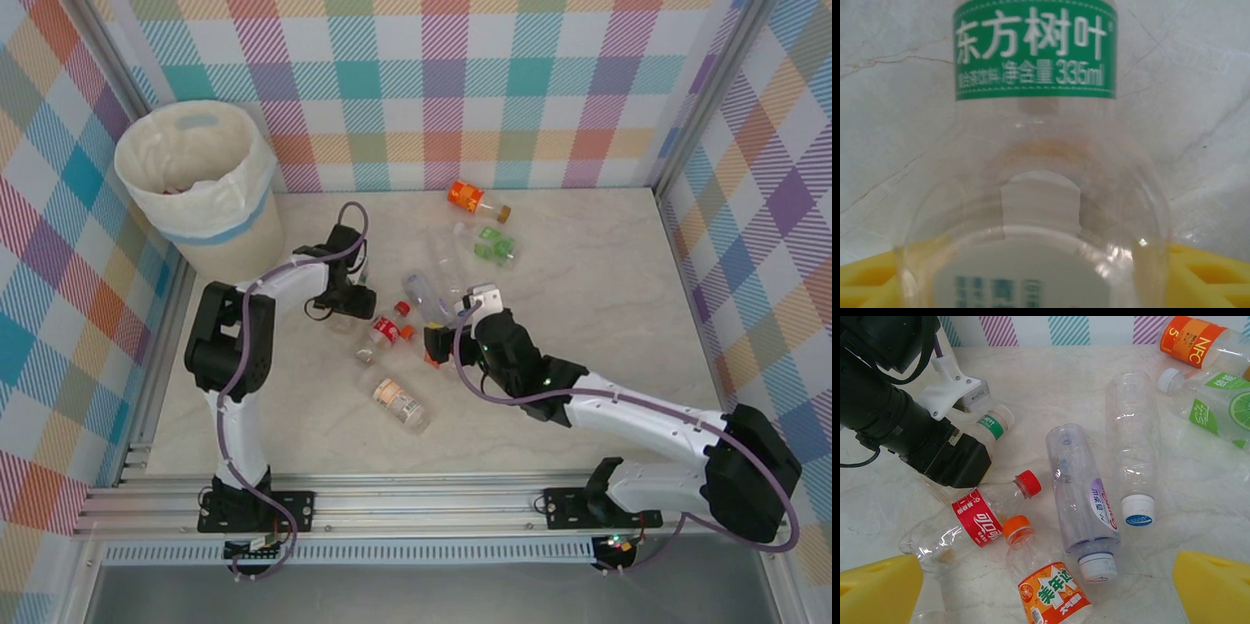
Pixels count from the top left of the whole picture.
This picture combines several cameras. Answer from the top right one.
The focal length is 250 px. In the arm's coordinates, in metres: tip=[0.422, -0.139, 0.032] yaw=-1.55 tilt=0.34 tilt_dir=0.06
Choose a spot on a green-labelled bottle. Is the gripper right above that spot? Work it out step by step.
Green-labelled bottle: at (1031, 192)
Going straight down, the gripper lands at: (1043, 236)
Offset right in the picture ≈ -0.005 m
Offset up in the picture ≈ 0.021 m
Picture right, in the arm's axes = (cos(yaw), sin(yaw)) = (cos(-1.55), sin(-1.55)) = (0.021, -1.000)
Picture up, in the arm's axes = (-sin(yaw), cos(yaw)) = (1.000, 0.021)
Move = offset right × picture right + offset up × picture up = -0.005 × (0.021, -1.000) + 0.021 × (1.000, 0.021) = (0.021, 0.005) m
Target = tip + move = (0.422, -0.139) + (0.021, 0.005) = (0.443, -0.134) m
Length of the move = √(0.021² + 0.005²) = 0.022 m
Lined up (within 0.02 m)? 0.022 ≥ 0.02, so no
